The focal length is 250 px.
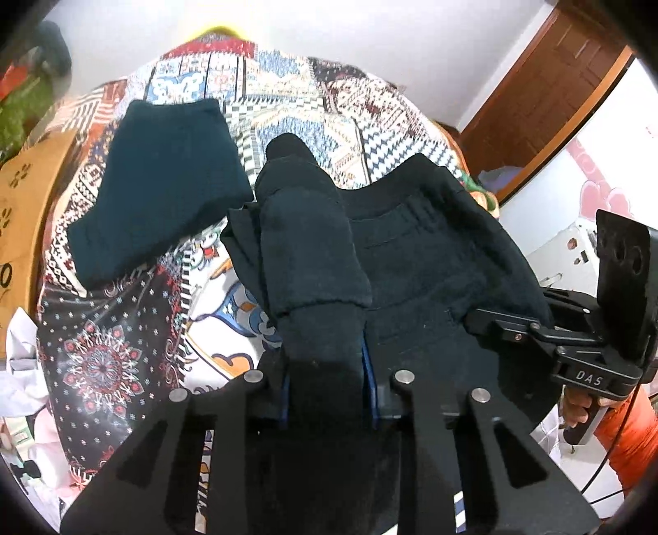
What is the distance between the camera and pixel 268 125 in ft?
1.096

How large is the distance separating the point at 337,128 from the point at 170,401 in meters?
0.398

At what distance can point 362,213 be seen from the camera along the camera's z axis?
17.7 centimetres

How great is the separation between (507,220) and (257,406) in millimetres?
1610

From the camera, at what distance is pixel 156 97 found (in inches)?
13.08

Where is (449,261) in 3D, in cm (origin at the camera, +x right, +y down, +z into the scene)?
(8.5, -0.3, 16.6)

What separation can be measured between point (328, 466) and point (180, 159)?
1.195ft

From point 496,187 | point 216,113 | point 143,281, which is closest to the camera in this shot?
point 143,281

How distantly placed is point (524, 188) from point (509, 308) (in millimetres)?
1412

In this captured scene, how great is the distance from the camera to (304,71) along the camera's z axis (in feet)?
1.604

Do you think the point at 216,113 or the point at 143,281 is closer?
the point at 143,281

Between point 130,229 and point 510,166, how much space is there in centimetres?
223.2

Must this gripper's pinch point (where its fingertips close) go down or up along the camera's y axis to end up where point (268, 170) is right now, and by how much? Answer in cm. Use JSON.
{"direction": "up", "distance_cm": 9.5}

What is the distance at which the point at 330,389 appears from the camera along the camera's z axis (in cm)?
8.4

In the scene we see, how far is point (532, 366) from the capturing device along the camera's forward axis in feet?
0.346

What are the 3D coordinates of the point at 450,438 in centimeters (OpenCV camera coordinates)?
(3.2, 4.6, 5.0)

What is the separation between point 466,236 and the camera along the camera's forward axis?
0.171 metres

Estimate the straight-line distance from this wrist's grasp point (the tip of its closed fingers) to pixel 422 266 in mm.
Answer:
79

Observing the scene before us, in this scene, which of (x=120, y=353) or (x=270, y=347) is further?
(x=120, y=353)

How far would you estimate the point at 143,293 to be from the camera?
22.9cm

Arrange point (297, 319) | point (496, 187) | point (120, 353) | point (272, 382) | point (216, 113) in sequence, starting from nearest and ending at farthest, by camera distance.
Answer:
point (272, 382) → point (297, 319) → point (120, 353) → point (216, 113) → point (496, 187)

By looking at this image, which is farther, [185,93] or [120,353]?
[185,93]

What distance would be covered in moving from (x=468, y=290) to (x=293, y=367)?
12.8 centimetres

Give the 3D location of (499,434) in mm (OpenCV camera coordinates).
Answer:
(50, 50, 49)

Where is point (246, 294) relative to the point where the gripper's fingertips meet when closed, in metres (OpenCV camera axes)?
(-0.062, -0.013, 0.051)

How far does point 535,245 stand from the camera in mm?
1055

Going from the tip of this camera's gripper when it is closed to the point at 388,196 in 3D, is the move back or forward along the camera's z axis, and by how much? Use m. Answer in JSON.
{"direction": "forward", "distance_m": 0.056}
